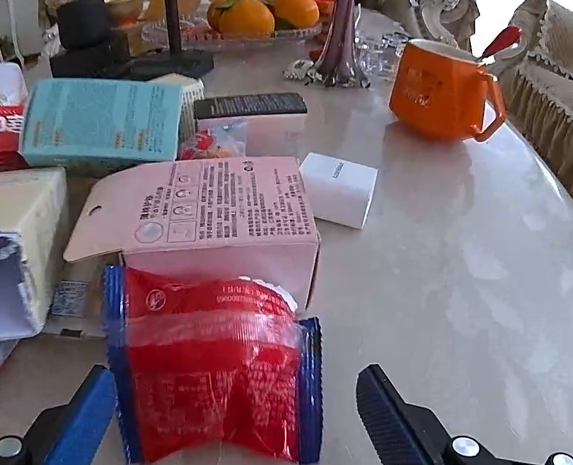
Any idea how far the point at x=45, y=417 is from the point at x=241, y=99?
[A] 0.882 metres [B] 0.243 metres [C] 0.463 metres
[B] 0.243 metres

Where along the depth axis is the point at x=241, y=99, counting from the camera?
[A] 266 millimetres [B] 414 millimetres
[A] 266 millimetres

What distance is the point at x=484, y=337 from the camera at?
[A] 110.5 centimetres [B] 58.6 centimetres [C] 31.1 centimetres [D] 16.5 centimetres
[D] 16.5 centimetres

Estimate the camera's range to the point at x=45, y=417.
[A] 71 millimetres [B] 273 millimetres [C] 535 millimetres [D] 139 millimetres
[A] 71 millimetres

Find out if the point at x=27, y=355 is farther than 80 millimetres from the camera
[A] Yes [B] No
[A] Yes

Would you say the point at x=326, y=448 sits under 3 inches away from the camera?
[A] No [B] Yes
[A] No

